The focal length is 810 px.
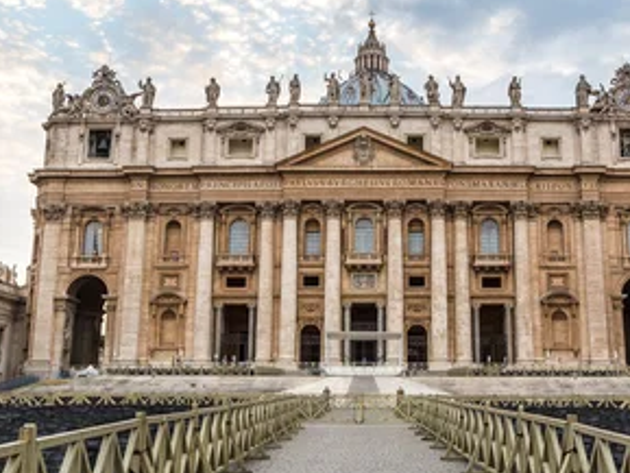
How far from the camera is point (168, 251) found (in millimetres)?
63617

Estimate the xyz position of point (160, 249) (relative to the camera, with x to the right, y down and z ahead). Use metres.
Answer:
(-11.88, 0.95, 63.46)

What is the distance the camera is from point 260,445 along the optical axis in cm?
1793

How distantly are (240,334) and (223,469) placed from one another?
50617mm

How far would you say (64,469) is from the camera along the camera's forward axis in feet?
24.7

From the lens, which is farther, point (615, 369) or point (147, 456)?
point (615, 369)

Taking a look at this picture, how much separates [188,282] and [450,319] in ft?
65.2

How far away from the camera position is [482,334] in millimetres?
63845

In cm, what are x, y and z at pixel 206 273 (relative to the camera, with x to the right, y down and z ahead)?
(-809, 272, 6136)

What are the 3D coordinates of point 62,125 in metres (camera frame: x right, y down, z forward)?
(-20.22, -8.99, 65.91)

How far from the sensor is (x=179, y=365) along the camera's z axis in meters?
57.2

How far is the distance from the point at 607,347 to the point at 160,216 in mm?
35151

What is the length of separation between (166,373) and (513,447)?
40.8 m

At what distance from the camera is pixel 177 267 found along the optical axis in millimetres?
62589

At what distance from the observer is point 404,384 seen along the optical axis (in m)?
45.7

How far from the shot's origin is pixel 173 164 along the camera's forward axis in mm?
64639

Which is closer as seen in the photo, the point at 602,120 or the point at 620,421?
the point at 620,421

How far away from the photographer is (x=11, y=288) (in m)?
68.6

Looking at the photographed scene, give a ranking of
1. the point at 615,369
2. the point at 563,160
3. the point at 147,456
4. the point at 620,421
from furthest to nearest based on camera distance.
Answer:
the point at 563,160
the point at 615,369
the point at 620,421
the point at 147,456

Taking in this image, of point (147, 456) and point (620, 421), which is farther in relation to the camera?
point (620, 421)

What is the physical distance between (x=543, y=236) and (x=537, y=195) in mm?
3271

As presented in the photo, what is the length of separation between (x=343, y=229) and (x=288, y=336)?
901 centimetres

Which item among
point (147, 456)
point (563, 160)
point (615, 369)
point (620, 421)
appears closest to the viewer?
point (147, 456)
